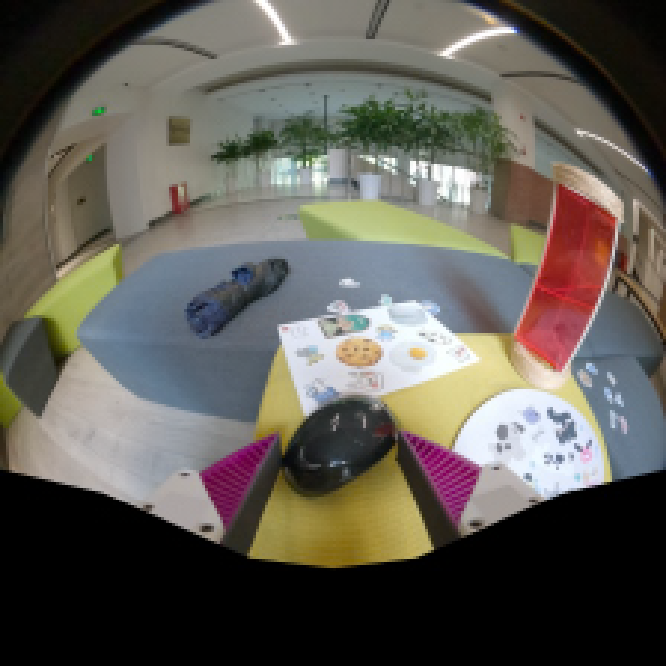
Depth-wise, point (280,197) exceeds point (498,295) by 333.3cm.
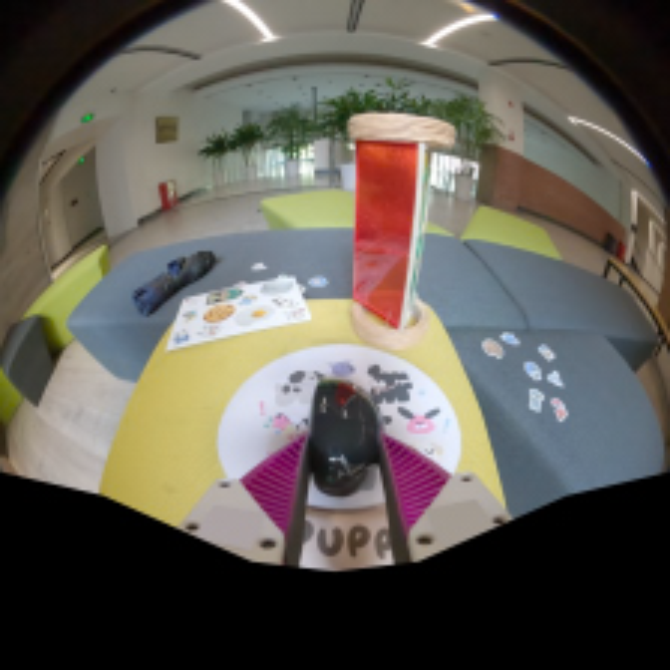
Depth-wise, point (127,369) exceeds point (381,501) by 50.9cm.
